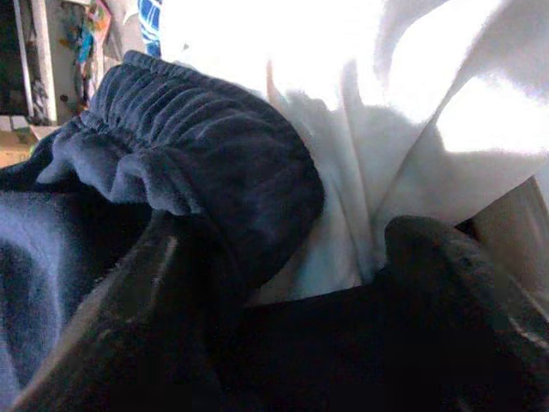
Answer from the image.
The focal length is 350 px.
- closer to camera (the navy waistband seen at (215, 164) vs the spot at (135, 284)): The spot at (135, 284).
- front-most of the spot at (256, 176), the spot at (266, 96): The spot at (256, 176).
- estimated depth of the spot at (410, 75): 8.9 cm.
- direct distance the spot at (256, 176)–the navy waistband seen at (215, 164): 1.1 cm.
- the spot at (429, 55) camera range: 8.5 cm.
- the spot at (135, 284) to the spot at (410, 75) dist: 8.1 cm.
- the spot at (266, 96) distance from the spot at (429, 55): 4.7 cm.
